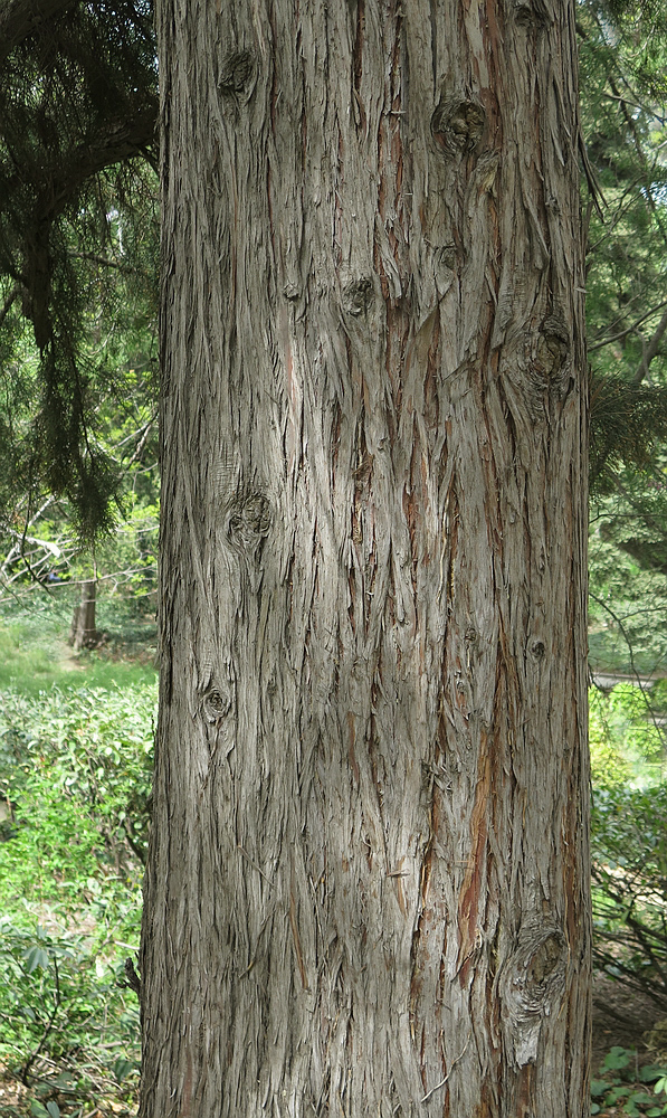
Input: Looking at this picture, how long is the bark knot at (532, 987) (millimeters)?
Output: ~156 mm
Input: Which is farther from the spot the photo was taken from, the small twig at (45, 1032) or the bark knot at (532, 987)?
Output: the small twig
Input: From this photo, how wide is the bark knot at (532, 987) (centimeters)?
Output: ~6.8 cm
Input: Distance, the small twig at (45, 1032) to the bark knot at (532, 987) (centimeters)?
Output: ~167.5 cm
